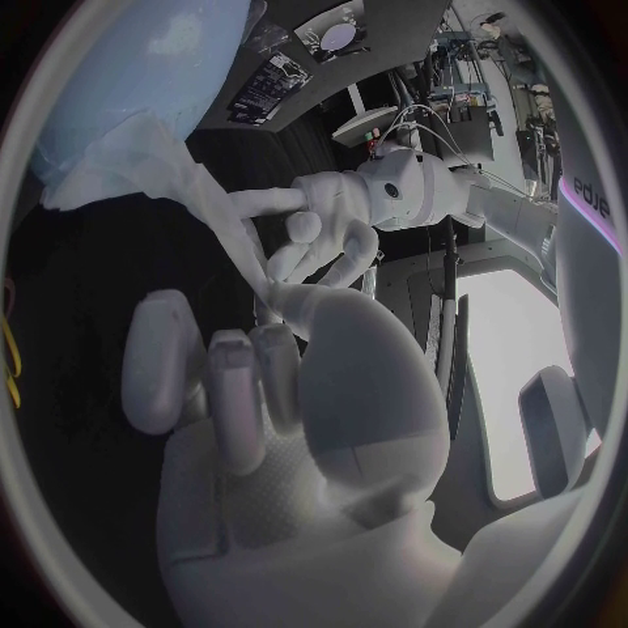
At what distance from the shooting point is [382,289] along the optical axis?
242.9cm

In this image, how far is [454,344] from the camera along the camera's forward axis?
1.401 ft

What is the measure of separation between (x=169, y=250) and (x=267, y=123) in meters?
0.47

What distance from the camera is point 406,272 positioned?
2440mm

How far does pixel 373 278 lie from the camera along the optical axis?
2714mm

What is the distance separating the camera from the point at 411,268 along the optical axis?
8.006 feet

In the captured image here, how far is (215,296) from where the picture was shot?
25.18 inches

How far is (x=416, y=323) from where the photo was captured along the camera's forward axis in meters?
1.78

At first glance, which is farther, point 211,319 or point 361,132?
point 361,132

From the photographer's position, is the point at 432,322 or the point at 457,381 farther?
the point at 432,322

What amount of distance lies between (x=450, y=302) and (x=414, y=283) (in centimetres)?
203.9

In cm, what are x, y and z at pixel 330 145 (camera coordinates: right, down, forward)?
(30.9, -196.3, 211.4)

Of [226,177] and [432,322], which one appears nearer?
[432,322]

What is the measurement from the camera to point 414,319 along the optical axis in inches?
72.15

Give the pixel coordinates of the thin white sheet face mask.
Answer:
(198, 196)

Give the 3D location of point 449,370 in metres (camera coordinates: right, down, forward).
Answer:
(0.413, 0.136, 0.409)

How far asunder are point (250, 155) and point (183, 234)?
22.84 inches

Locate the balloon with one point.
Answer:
[130,79]

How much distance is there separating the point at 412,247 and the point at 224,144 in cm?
291.9
